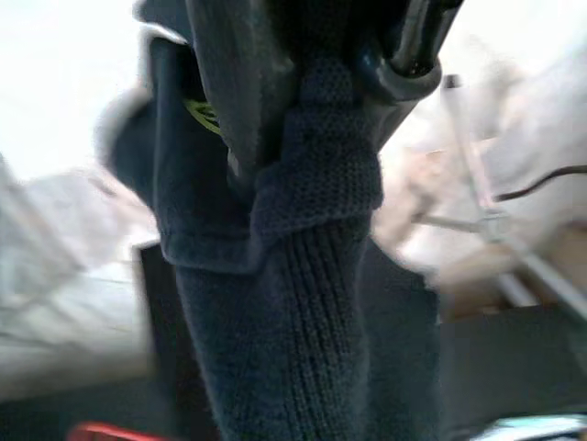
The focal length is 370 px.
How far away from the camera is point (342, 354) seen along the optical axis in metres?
0.061

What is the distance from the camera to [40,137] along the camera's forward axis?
79.8 cm

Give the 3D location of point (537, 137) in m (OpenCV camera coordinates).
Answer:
(0.682, -0.253, 1.024)

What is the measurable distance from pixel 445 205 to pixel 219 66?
1.191 meters

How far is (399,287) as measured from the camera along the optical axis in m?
0.114

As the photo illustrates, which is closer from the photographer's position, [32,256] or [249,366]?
[249,366]

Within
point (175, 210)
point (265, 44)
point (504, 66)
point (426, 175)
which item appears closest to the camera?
point (265, 44)

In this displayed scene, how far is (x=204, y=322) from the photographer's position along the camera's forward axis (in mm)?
77

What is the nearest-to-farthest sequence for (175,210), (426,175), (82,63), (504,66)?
(175,210), (82,63), (504,66), (426,175)

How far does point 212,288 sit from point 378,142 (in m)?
0.046

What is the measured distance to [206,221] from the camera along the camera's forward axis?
0.087m

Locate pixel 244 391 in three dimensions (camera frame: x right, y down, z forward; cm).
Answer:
(-0.9, 3.0, 6.6)

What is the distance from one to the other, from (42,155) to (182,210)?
0.924m

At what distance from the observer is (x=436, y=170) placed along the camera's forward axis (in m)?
1.041

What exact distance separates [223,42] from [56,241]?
1096 millimetres

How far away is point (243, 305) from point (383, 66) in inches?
1.93

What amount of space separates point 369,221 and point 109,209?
0.996m

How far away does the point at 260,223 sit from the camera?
6.2cm

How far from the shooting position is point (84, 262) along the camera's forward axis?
103.0cm

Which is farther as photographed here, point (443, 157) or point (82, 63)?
point (443, 157)

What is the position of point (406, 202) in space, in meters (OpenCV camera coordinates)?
(0.340, -0.075, 1.110)

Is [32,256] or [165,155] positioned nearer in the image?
[165,155]

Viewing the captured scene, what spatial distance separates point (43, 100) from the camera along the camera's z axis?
29.48 inches
